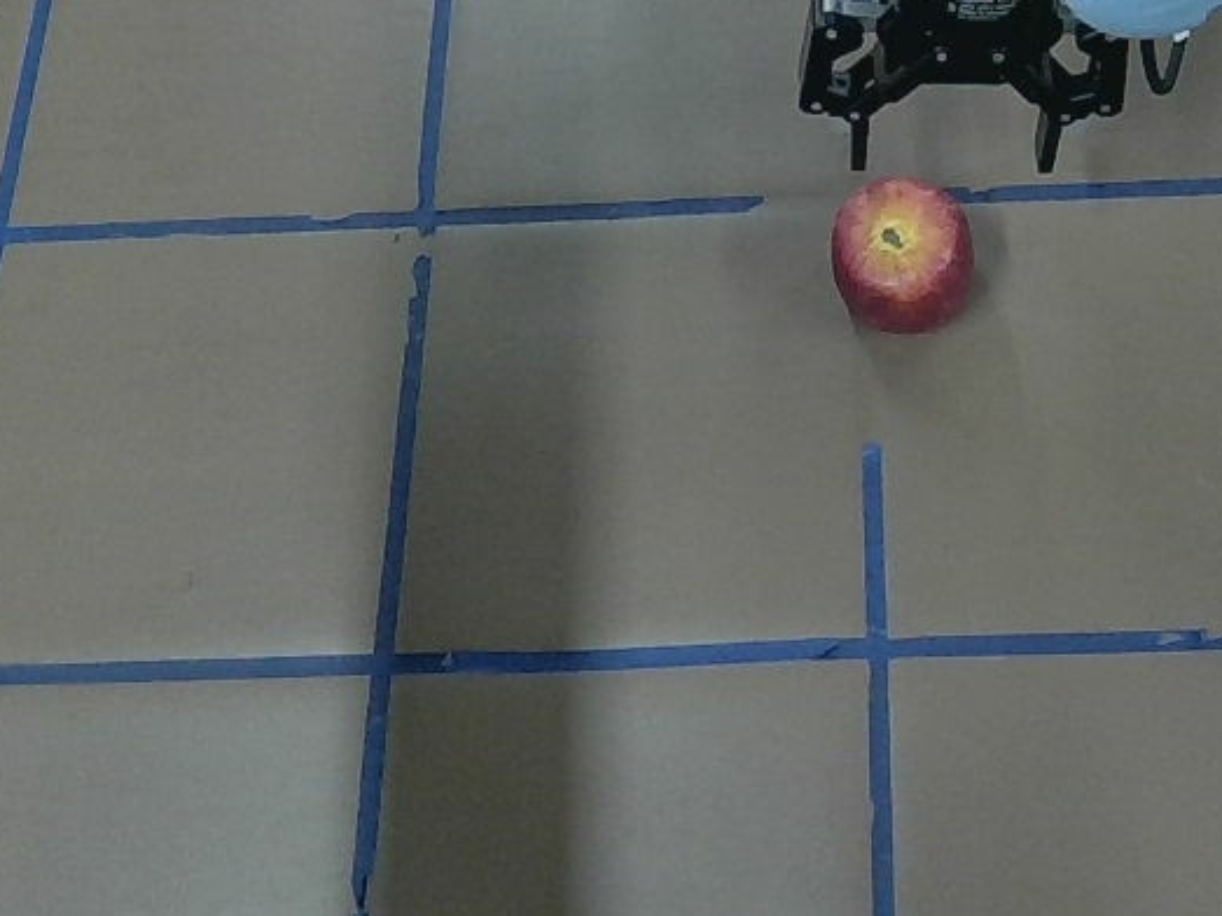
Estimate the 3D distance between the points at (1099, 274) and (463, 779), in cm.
40.3
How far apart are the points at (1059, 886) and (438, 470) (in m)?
0.363
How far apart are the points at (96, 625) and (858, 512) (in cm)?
38.1
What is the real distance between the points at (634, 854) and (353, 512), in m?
0.222
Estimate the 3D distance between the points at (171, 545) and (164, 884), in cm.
16.2
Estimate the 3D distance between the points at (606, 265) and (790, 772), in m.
0.278
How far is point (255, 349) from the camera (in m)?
0.867
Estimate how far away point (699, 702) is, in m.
0.778
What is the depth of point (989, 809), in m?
0.750
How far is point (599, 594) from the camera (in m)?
0.803
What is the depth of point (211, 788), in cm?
77.3
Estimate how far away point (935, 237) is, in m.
0.800
